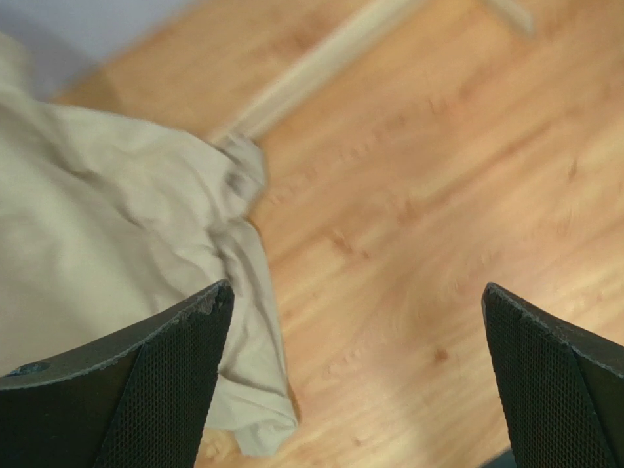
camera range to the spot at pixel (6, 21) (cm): 54.7
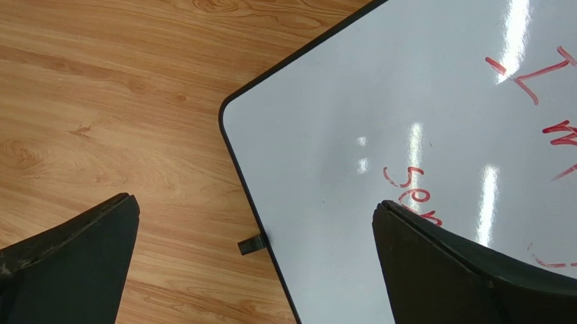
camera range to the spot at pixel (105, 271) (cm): 11.6
